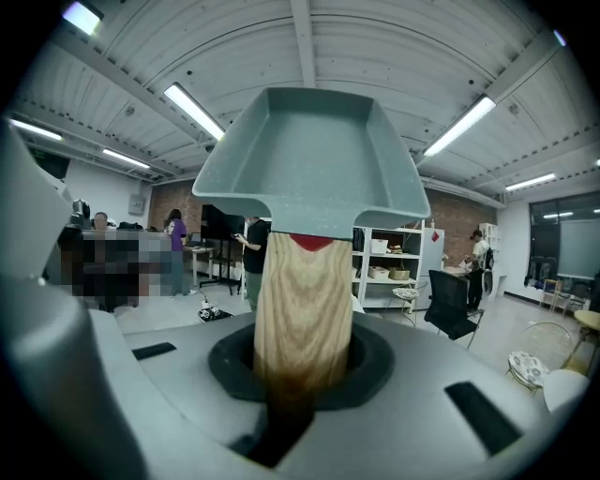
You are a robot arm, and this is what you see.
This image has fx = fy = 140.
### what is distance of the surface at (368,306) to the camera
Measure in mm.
2089mm.

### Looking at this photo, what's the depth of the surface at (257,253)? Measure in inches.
Its depth is about 62.0in.

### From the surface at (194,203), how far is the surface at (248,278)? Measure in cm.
I get 325.3cm.

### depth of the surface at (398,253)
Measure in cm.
206.2cm from the camera.

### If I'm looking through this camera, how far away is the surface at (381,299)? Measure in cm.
Depth: 224.8cm.

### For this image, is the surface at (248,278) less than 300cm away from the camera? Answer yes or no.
Yes.

